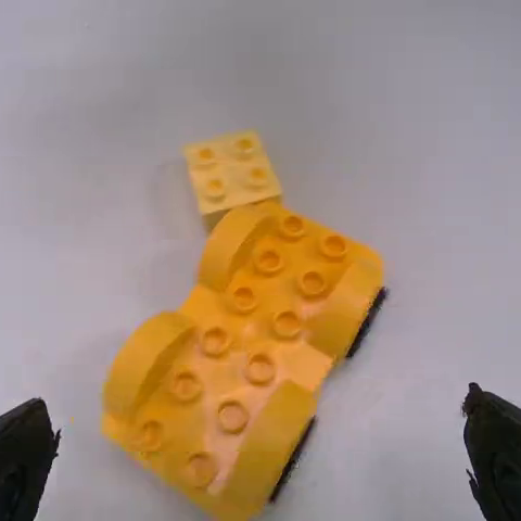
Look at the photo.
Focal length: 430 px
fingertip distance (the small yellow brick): 3.9 in
